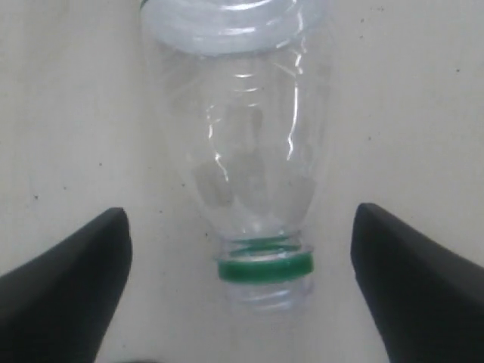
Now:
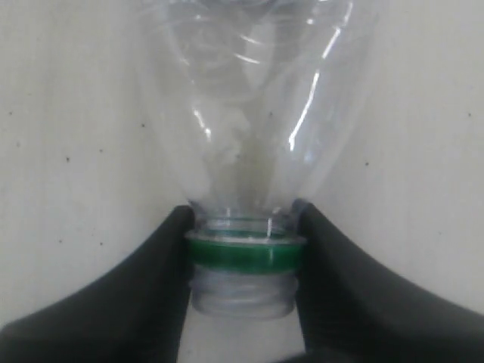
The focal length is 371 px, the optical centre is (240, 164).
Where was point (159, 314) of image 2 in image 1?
on the gripper
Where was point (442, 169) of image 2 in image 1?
[354, 183]
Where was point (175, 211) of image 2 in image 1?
moved
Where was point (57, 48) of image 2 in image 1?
[23, 100]
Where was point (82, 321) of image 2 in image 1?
on the gripper
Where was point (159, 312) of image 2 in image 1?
on the gripper
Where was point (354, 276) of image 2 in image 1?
on the gripper
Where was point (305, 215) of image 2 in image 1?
on the gripper
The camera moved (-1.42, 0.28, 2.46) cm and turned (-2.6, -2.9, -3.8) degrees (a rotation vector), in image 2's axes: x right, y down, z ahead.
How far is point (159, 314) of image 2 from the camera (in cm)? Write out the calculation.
Same point in image 1: it moves with the camera, so can't triangulate
Depth ≈ 8.6 cm
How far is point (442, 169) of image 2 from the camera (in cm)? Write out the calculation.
Same point in image 1: (354, 183)
Lens distortion: small
With the camera's turn undone = (354, 183) rotated by (2.6, 2.9, 3.8) degrees = (374, 175)
Parallax in x = 374 - 442 = -68 px
Pixels from centre = 374 - 240 = 134 px
Depth = (focal length × move right - pixels from centre × move ahead) / parallax = (371 × (-1.42) - 134 × 2.46) / (-68) = (-526.82 - 329.64) / (-68) = -856.46 / (-68) = 12.6 cm
